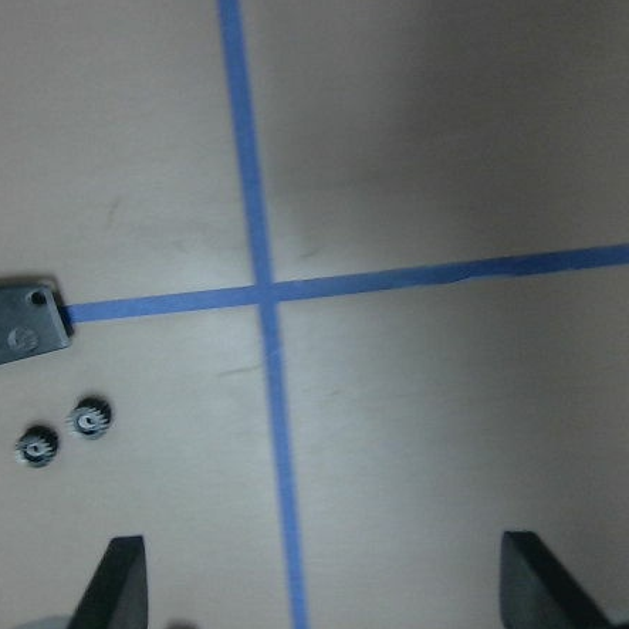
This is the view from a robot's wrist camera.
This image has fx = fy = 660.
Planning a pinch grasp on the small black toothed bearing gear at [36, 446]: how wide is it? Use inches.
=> 0.9 inches
